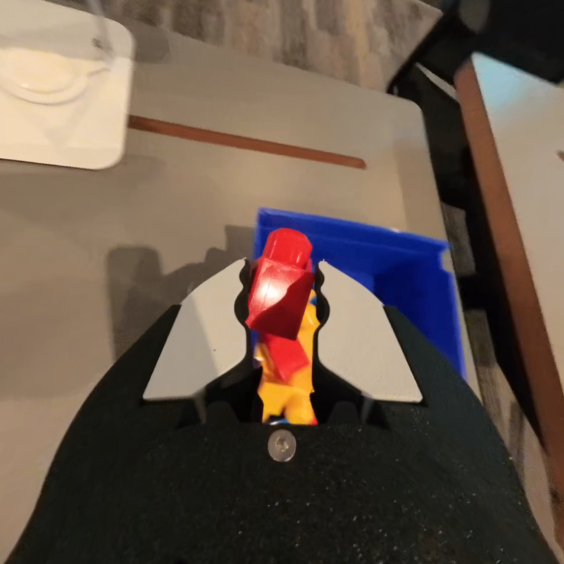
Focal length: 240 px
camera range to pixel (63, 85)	27.0 cm
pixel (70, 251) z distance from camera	24.5 cm
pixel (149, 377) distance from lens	6.6 cm
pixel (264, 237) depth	22.6 cm
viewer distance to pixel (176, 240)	27.8 cm
